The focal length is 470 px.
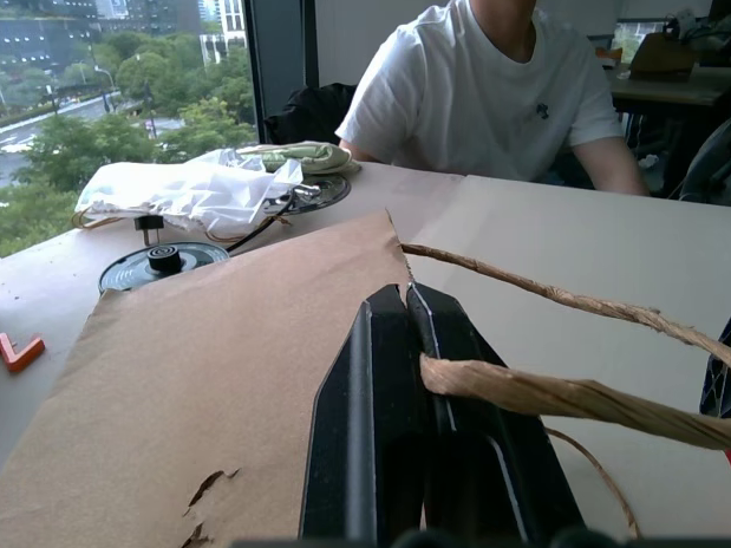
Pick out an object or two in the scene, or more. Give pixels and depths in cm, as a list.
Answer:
- white shirt [483, 87]: 80.2 cm

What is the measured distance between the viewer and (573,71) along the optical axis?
820mm

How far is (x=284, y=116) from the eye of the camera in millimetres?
855

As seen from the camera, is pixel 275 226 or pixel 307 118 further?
pixel 307 118

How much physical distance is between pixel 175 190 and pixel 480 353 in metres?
0.506

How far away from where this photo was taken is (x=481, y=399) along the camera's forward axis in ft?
0.197

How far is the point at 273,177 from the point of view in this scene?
54.4 cm

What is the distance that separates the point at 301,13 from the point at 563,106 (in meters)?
0.546

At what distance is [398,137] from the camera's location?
32.75 inches

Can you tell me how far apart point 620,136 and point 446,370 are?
92.2cm

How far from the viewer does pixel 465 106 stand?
81.0cm

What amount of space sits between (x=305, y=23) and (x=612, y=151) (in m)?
0.638

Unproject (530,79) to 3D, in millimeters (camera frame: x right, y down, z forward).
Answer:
(286, -336, 805)

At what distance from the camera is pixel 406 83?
0.789 meters

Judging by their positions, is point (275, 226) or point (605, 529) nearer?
point (605, 529)

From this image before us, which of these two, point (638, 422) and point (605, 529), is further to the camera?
point (605, 529)

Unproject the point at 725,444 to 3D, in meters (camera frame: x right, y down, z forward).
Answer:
(0.047, 0.022, 0.060)

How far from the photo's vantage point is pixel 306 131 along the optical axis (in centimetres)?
86.7
